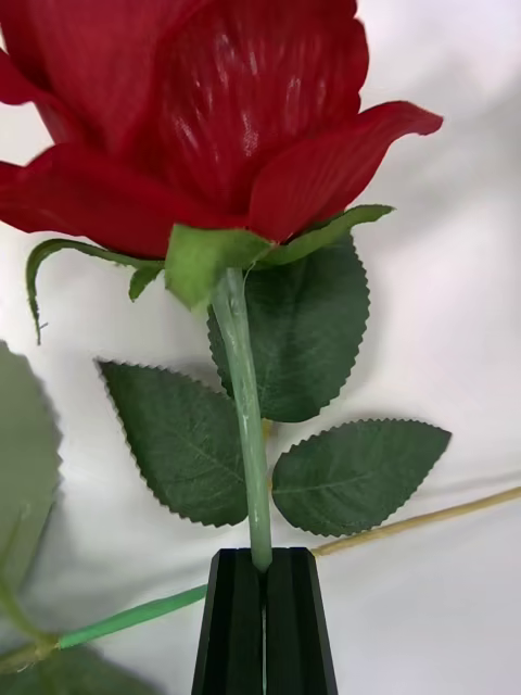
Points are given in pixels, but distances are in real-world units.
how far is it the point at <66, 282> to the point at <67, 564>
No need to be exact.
They're about 87 mm apart.
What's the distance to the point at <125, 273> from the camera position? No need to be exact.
Roughly 127 mm.
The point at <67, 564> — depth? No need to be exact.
It's about 132 mm away.
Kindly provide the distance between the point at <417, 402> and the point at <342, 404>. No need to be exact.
That's roughly 23 mm.
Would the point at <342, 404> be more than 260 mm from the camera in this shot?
No.
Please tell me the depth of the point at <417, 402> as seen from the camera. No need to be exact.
Approximately 131 mm.
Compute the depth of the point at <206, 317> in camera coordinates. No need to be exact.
127 mm from the camera.
